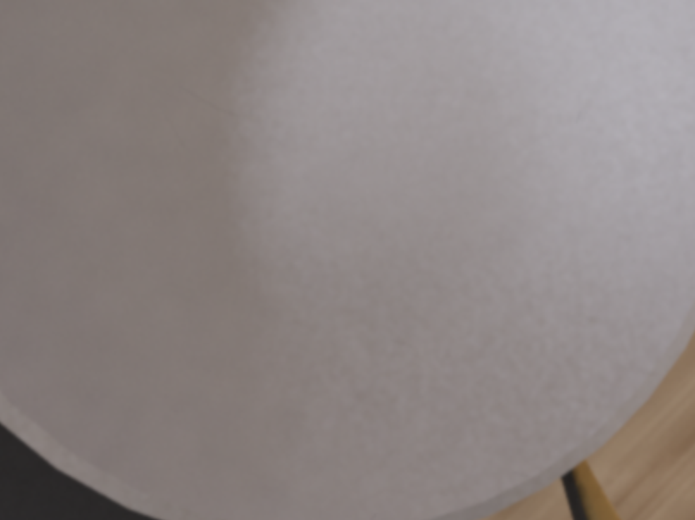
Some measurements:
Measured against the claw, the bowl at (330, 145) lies left.
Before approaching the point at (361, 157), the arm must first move 1.4 centimeters to the left and 6.0 centimeters up.
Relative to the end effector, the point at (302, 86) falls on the left.
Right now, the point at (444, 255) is 4.3 centimeters from the gripper tips.
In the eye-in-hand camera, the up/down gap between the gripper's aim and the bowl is 6.3 centimeters up.
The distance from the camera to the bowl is 12.1 centimeters.
